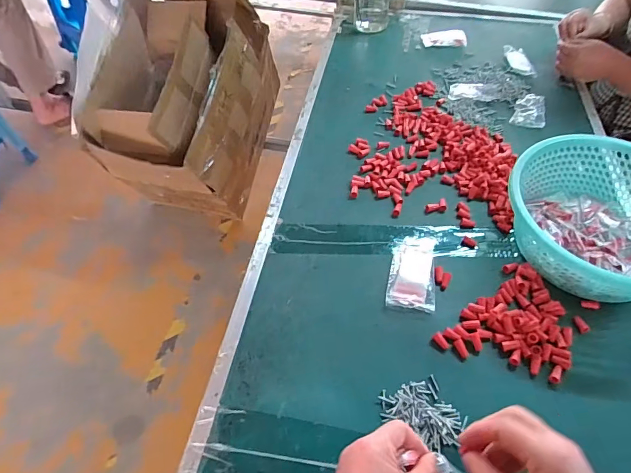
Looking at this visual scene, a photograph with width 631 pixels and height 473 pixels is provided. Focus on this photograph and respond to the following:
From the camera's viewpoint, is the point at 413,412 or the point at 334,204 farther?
the point at 334,204

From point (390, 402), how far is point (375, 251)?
0.748ft

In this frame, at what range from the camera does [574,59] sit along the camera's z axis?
2.835 ft

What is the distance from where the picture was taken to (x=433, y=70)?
37.02 inches

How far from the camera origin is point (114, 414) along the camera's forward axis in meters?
1.241

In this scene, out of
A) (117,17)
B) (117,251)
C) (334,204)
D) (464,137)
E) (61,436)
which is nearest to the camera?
(334,204)

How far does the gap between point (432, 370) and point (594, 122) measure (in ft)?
2.110

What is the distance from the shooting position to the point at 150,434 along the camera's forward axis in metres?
1.194

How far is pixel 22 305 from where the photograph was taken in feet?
4.961

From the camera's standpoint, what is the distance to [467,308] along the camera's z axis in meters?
0.556

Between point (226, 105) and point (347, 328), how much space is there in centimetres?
99.2

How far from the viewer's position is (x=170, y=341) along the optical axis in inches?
53.45

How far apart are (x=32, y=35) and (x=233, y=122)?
0.927m

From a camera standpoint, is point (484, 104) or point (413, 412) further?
point (484, 104)

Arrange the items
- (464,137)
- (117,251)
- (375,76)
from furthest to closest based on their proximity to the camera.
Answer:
(117,251), (375,76), (464,137)

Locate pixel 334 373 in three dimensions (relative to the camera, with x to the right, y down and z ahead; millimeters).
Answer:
(25, 169, 511)

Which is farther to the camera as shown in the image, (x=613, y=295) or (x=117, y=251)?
(x=117, y=251)

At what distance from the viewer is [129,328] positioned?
1.410m

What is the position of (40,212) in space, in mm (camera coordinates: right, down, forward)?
(-1085, -96, 1740)

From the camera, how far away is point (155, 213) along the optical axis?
1623mm

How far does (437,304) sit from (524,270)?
14.7 cm

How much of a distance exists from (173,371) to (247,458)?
3.017 feet

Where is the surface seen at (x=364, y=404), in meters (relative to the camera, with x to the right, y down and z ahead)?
(0.059, 0.199, 0.487)
